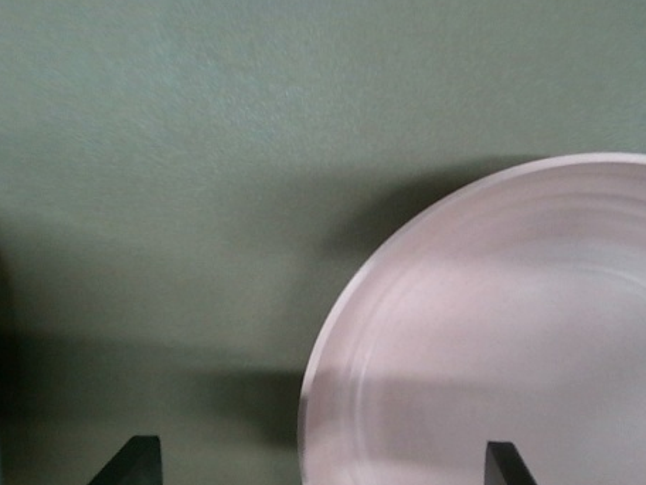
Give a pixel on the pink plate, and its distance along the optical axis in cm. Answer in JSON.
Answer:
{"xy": [581, 370], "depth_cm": 20.0}

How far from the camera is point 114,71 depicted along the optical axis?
20.0 centimetres

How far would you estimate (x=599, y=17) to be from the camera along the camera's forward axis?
0.596 ft

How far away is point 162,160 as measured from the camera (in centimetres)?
20.3

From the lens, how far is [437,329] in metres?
0.202

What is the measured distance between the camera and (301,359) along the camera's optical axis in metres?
0.211

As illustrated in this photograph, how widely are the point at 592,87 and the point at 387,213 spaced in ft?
0.273

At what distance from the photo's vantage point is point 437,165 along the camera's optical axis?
19.5 centimetres

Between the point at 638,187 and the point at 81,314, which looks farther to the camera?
the point at 81,314

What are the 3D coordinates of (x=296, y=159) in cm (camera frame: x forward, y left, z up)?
(19.9, 0.9, 2.9)

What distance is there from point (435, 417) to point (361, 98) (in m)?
0.123

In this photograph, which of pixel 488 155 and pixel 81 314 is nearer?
pixel 488 155

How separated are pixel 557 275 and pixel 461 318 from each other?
0.126 ft

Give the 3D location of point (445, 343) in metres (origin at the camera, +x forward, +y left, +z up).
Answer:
(0.203, -0.046, -0.038)

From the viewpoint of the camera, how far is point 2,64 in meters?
0.203

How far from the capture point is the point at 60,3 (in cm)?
19.8

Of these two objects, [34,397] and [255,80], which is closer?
[255,80]

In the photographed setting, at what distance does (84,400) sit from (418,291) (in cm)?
13.9
